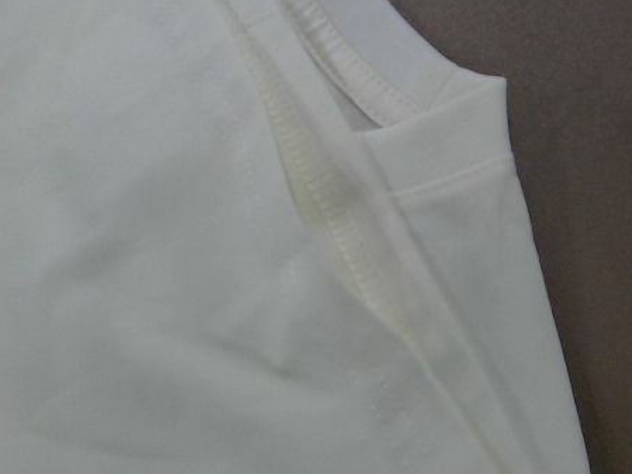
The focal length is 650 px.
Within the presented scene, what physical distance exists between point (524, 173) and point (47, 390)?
157mm

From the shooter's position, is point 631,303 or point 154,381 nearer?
point 631,303

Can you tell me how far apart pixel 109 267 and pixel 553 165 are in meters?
0.14

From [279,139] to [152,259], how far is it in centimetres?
5.3

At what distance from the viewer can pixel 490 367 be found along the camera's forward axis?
0.17 m

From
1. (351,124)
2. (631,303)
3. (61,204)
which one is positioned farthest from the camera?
(61,204)

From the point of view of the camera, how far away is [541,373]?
167mm

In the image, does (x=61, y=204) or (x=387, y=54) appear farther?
(x=61, y=204)

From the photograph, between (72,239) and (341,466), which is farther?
(72,239)

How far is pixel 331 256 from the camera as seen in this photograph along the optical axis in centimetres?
18.6

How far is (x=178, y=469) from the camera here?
0.627 ft

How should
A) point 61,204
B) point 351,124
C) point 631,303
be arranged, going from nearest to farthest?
1. point 631,303
2. point 351,124
3. point 61,204

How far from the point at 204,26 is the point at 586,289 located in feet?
0.46

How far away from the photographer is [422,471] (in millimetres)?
173

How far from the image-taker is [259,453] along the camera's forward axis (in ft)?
0.61

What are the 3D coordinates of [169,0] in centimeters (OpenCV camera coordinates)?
(-4.7, -7.6, 21.3)

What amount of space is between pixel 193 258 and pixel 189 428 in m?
0.05

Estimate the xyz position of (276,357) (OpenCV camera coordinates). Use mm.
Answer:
(-11, 35, 188)

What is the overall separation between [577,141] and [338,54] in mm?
75

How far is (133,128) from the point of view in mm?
211

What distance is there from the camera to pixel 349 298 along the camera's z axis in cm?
18.4

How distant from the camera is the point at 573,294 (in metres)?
0.17

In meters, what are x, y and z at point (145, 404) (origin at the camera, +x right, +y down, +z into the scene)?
(-0.050, 0.049, 0.197)
